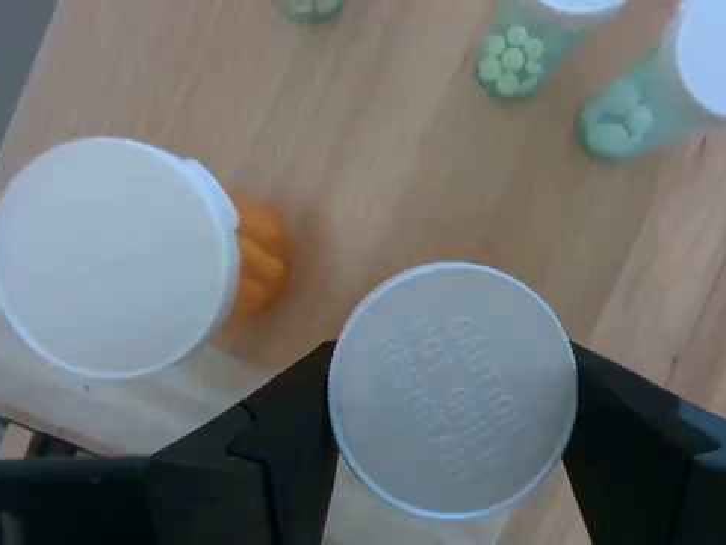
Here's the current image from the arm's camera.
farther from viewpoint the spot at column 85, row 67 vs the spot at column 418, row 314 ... The spot at column 85, row 67
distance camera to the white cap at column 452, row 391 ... 3 inches
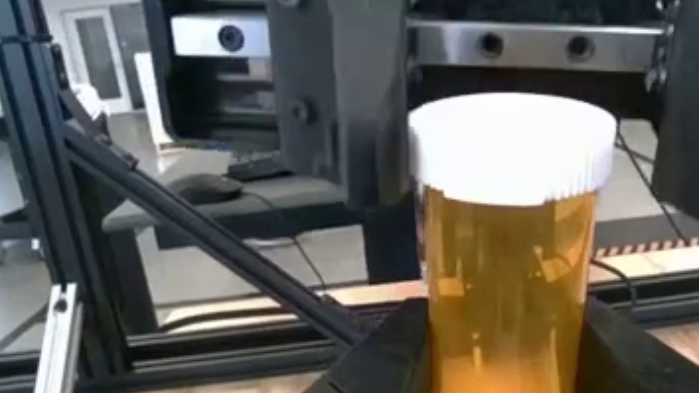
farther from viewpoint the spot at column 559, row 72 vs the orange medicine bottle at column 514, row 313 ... The spot at column 559, row 72
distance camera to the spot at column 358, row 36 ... 4 inches
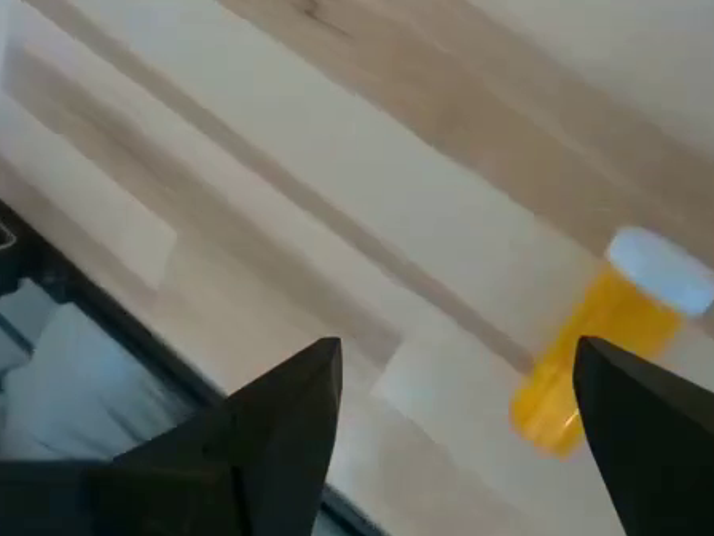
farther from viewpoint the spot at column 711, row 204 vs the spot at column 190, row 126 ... The spot at column 190, row 126
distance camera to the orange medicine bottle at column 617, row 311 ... 5 inches
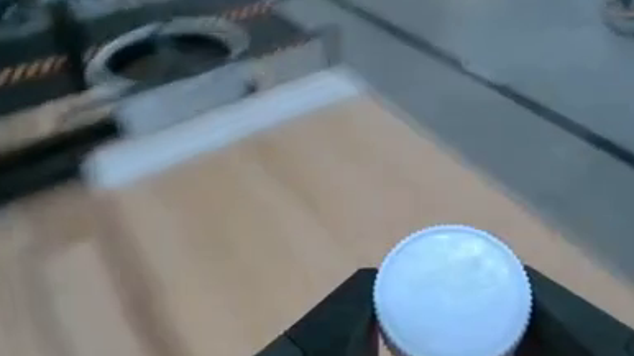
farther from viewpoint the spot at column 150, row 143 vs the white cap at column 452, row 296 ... The spot at column 150, row 143
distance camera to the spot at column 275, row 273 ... 11 inches
